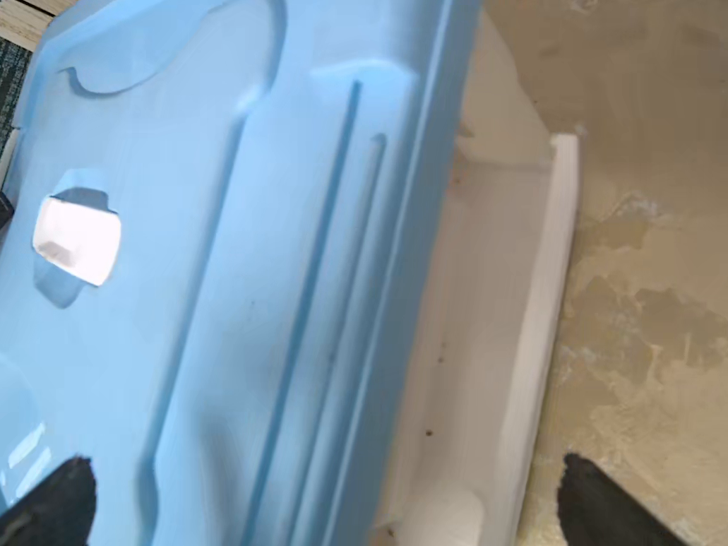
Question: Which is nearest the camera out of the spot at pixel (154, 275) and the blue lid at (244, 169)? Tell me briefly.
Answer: The blue lid at (244, 169), I think.

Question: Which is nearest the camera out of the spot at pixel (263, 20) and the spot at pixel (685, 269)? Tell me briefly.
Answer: The spot at pixel (263, 20), I think.

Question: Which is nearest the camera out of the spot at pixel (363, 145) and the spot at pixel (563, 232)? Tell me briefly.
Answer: The spot at pixel (363, 145), I think.

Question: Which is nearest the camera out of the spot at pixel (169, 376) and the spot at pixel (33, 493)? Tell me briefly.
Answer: The spot at pixel (33, 493), I think.

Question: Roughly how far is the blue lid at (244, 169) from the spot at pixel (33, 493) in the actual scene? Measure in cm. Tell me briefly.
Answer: My estimate is 7.6 cm.

